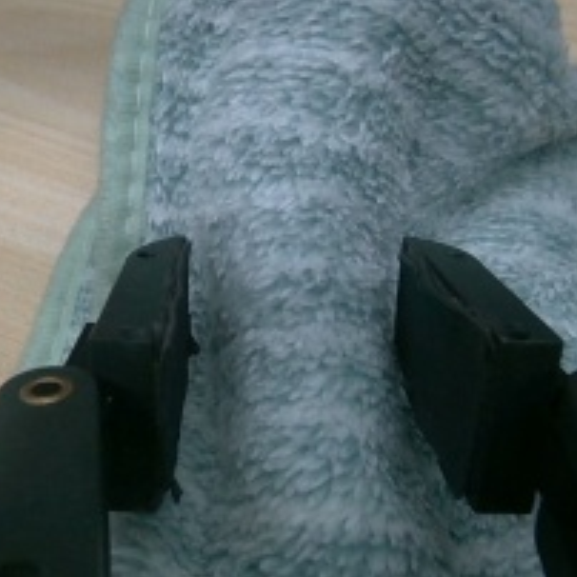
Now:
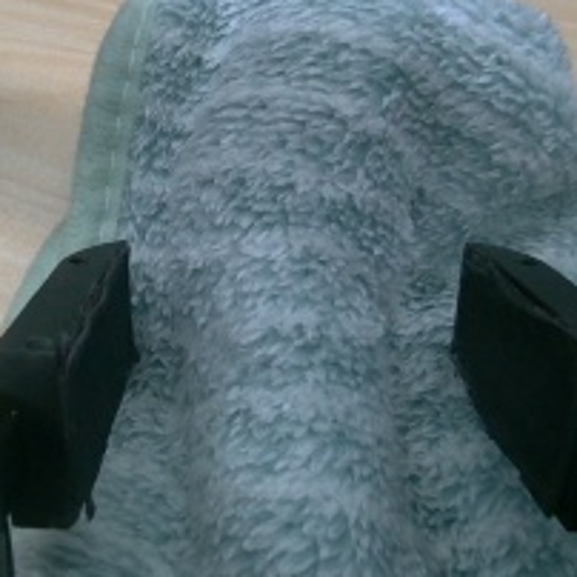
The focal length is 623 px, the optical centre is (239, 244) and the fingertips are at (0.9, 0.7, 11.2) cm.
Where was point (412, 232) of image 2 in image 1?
[409, 183]
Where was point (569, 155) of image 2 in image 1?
[557, 110]
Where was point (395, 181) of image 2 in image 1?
[395, 133]
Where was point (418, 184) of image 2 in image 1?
[414, 136]
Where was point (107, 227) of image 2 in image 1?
[135, 188]
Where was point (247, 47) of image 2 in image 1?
[252, 8]
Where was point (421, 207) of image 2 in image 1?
[416, 158]
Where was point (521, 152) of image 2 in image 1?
[511, 107]
